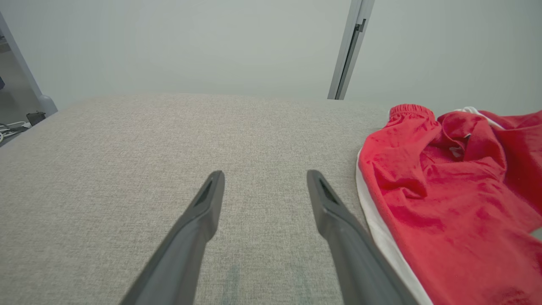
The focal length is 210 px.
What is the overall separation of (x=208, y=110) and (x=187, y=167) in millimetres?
147

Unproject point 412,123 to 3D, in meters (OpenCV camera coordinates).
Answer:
(0.169, -0.046, 0.243)

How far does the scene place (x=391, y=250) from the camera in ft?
0.508

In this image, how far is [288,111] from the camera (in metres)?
0.353

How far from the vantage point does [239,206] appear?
0.618 feet

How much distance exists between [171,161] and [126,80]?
600mm

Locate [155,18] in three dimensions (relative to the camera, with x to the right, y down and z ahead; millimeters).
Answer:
(-312, -392, 550)

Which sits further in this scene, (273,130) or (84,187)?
(273,130)

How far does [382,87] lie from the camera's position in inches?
28.31

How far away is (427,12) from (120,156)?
0.836m

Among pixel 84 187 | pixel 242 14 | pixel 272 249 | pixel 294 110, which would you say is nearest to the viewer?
pixel 272 249

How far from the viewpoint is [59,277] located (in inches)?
5.38

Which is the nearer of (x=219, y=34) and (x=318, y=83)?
(x=219, y=34)

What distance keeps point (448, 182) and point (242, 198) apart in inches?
8.42

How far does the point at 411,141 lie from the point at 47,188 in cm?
38.5

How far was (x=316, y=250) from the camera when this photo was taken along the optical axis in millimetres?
164

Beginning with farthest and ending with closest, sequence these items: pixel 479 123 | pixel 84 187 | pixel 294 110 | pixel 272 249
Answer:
pixel 294 110 > pixel 479 123 > pixel 84 187 > pixel 272 249

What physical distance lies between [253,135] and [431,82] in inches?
30.19

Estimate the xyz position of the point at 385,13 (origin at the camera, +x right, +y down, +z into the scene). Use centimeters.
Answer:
(33.6, -43.0, 57.9)

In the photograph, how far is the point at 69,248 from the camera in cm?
15.1

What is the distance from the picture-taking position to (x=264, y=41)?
0.602 m

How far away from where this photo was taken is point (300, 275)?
0.491 feet
